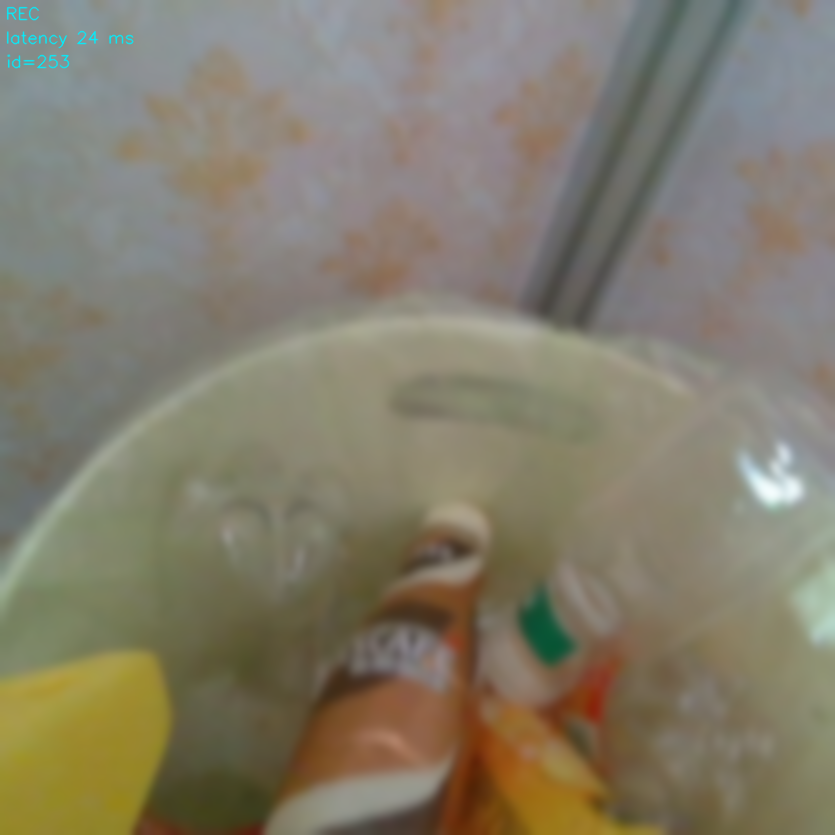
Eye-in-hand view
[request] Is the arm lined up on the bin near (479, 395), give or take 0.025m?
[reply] no
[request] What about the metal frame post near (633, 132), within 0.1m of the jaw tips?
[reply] no
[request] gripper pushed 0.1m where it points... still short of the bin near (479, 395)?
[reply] yes
